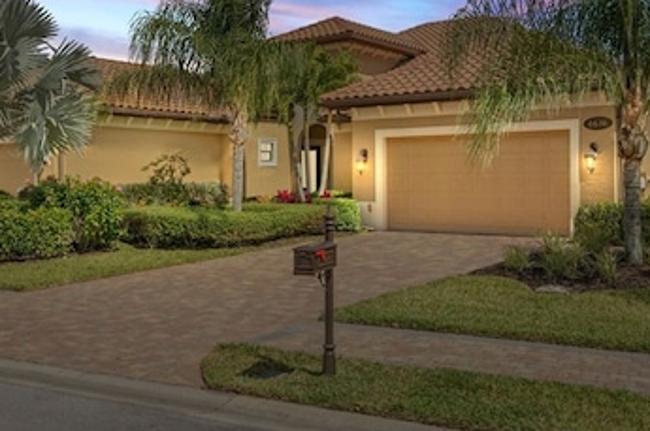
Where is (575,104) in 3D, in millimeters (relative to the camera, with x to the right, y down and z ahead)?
(5560, -2474, 16996)

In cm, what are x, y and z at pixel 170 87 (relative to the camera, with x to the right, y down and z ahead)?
(-361, -300, 1778)

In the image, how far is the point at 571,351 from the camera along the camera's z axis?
7454 millimetres

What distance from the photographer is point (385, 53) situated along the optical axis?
2759cm

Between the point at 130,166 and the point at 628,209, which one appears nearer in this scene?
the point at 628,209

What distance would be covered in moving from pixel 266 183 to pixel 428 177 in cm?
924

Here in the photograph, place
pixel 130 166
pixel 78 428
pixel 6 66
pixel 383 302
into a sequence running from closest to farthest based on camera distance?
pixel 78 428, pixel 383 302, pixel 6 66, pixel 130 166

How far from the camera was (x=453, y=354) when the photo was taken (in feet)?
24.2

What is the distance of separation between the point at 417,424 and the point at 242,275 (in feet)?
25.0

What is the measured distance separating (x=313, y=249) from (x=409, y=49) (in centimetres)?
2174

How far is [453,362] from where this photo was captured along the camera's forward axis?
23.2ft

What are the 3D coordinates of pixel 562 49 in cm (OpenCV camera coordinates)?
(347, -243, 1117)

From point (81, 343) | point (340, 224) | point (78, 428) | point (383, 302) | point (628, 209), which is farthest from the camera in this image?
point (340, 224)

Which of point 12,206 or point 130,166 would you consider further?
point 130,166

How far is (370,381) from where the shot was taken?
6.37 metres

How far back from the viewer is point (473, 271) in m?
12.4

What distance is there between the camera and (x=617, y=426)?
206 inches

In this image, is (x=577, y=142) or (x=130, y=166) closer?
(x=577, y=142)

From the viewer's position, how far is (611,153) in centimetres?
1700

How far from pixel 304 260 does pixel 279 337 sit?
2058 mm

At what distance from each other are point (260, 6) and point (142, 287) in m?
8.41

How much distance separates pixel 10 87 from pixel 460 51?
354 inches

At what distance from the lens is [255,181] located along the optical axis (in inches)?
1071
